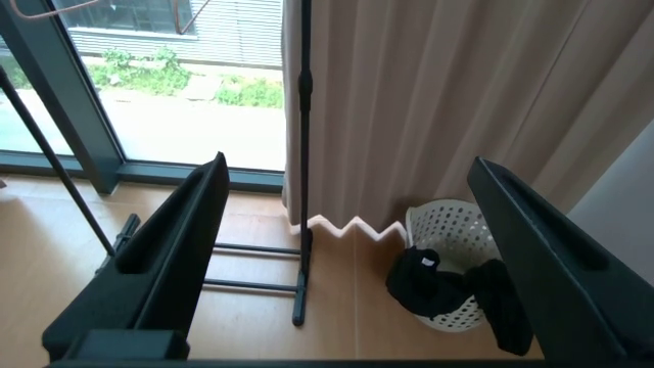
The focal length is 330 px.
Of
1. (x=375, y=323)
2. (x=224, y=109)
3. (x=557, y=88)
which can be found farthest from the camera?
(x=224, y=109)

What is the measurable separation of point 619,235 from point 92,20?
77.47 inches

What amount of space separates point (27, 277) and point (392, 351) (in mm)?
1377

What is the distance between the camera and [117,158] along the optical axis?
1.604 metres

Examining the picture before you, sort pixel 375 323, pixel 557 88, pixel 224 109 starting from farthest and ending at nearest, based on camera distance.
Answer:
pixel 224 109 → pixel 375 323 → pixel 557 88

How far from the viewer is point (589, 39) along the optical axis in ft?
2.666

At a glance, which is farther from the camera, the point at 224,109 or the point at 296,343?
the point at 224,109

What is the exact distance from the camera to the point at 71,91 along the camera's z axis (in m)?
1.291

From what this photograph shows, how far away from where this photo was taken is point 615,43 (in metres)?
0.821

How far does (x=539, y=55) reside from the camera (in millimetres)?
834

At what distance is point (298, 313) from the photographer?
1162mm

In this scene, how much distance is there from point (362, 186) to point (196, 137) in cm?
85.7

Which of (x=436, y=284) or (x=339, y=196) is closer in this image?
(x=436, y=284)

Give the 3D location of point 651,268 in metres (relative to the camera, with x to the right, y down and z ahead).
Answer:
(0.948, 0.251, 0.940)

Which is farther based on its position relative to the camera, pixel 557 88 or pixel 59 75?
pixel 59 75

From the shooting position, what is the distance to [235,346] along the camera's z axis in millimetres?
1096

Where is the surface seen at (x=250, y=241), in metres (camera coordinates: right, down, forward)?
(-0.309, 0.252, 1.395)

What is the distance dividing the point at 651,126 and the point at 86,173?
2127 millimetres

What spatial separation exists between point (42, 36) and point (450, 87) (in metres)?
1.376

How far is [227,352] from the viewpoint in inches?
42.51

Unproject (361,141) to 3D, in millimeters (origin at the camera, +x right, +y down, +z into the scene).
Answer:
(122, -133, 1083)

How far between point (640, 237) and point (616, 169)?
0.730ft

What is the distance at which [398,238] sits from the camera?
4.747ft
